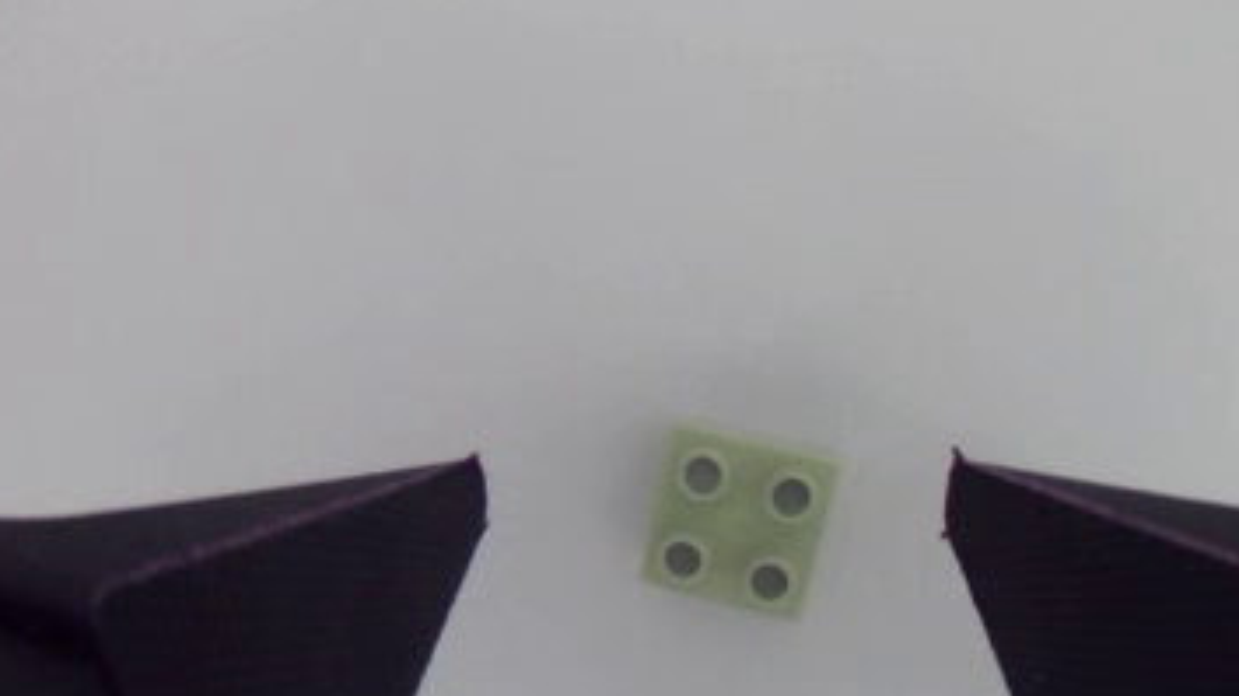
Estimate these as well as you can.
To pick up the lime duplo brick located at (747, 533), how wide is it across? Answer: about 1.2 in
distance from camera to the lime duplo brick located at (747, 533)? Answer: about 5.6 in
